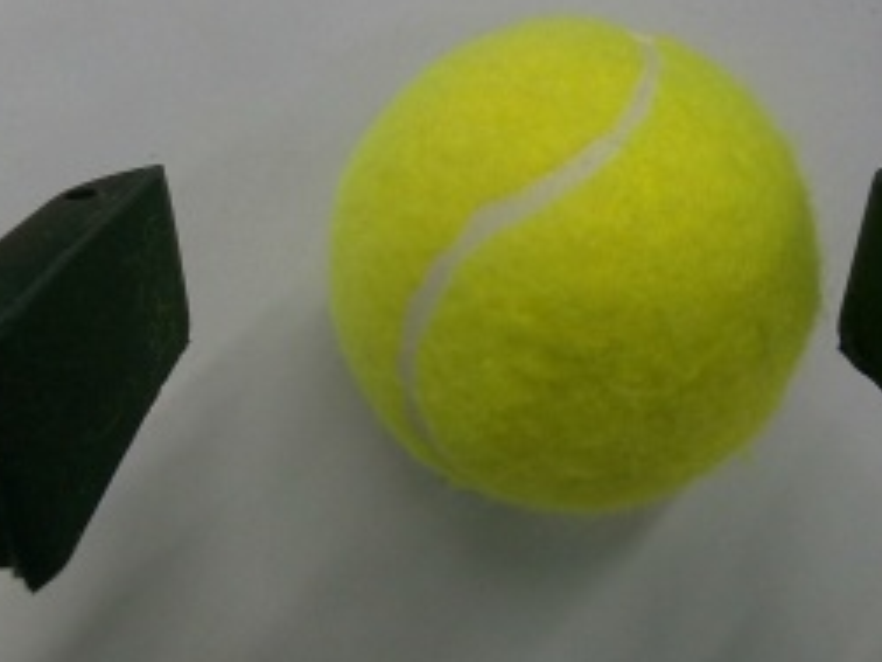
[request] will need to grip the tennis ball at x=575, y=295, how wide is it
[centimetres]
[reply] ~5.9 centimeters
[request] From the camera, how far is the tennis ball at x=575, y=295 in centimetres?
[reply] ~7.8 centimeters
